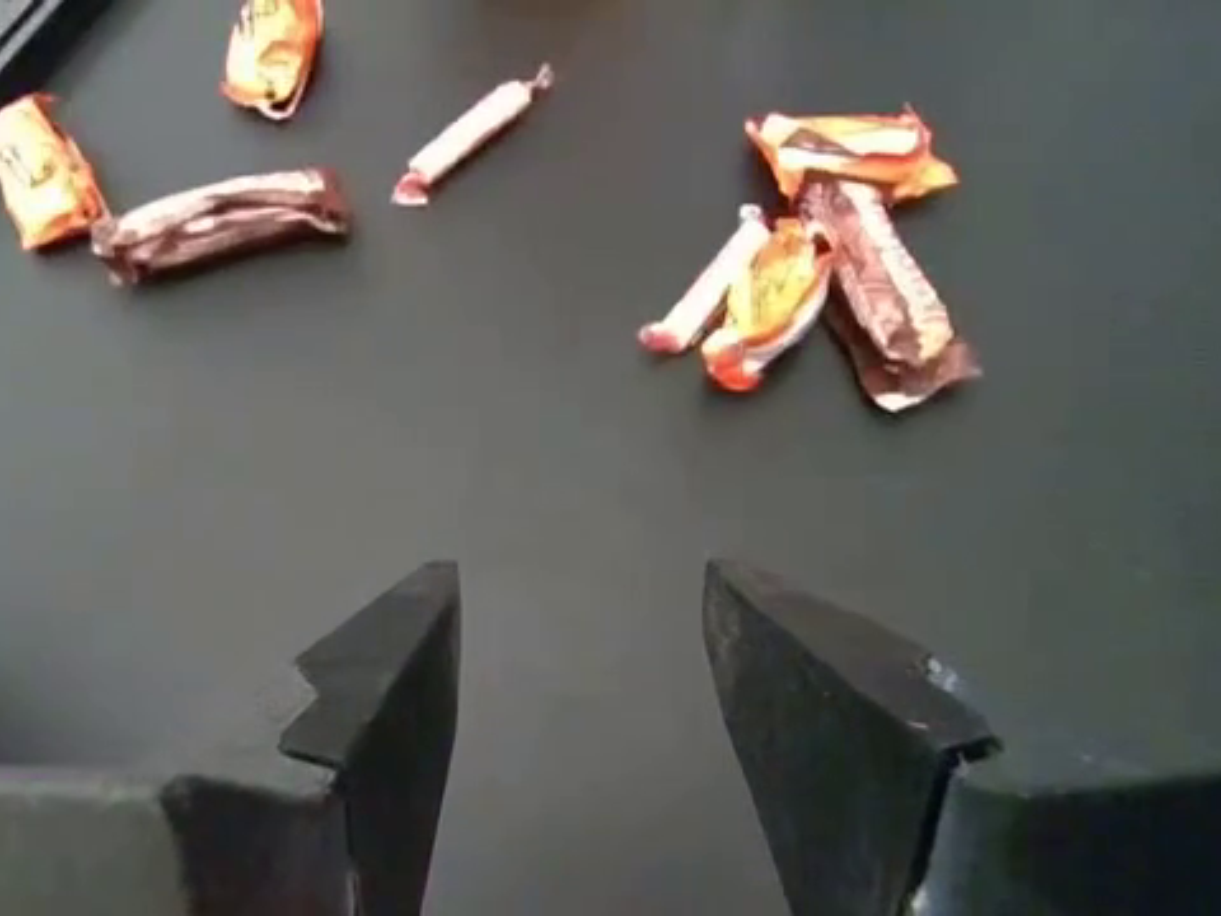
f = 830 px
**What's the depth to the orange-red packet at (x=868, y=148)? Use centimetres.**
~32.2 cm

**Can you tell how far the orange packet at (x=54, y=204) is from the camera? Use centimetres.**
~32.9 cm

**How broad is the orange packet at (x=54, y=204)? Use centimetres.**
~3.5 cm

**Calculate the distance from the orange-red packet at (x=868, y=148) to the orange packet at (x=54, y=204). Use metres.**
~0.325 m

